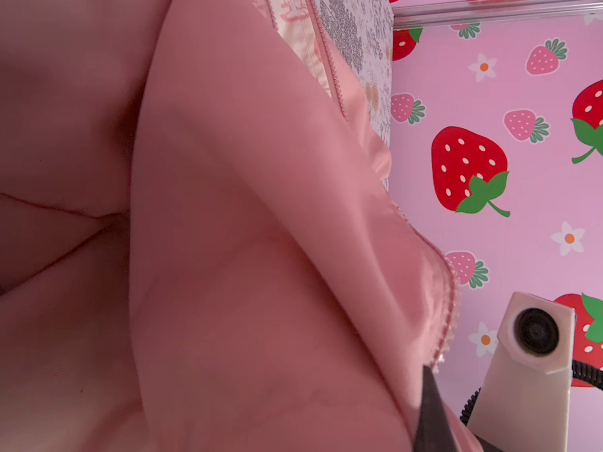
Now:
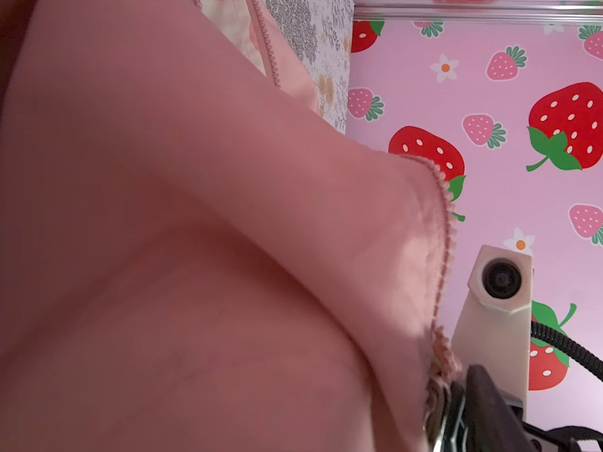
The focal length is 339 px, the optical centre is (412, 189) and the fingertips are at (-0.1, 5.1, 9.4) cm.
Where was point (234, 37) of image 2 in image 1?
[301, 52]
